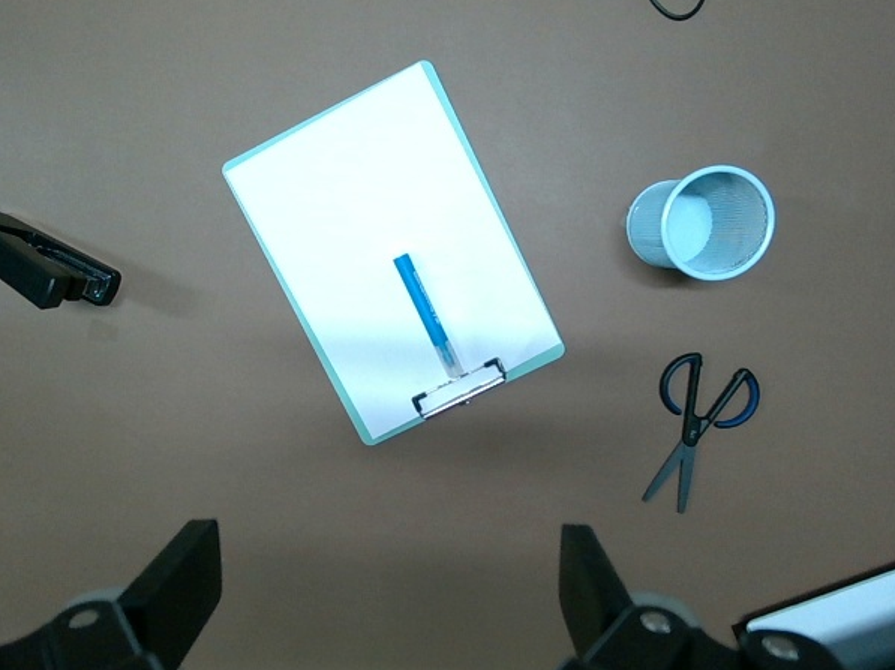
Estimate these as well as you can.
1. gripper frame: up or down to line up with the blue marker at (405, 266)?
Up.
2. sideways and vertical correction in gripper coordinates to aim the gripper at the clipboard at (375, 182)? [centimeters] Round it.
Left: 4 cm, then up: 15 cm.
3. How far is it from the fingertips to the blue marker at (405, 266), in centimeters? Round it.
41 cm.
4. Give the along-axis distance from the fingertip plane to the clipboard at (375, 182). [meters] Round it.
0.41 m.
